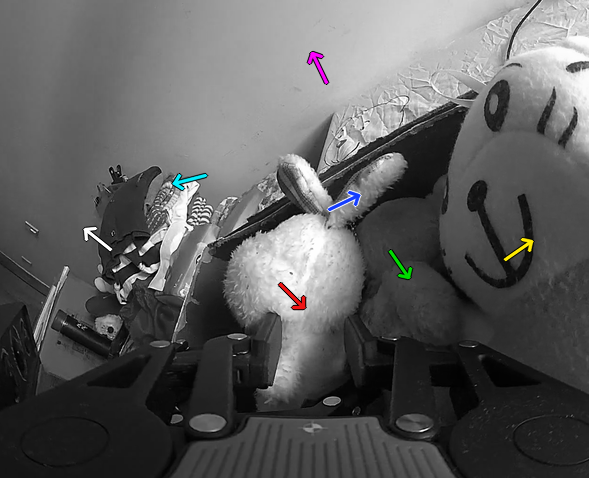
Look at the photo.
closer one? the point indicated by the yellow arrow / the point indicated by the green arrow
the point indicated by the yellow arrow
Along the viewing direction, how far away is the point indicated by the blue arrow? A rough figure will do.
167 millimeters
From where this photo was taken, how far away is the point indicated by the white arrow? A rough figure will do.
1227 millimeters
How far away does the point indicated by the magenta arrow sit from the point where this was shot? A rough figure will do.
560 millimeters
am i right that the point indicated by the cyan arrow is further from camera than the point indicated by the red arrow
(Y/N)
Y
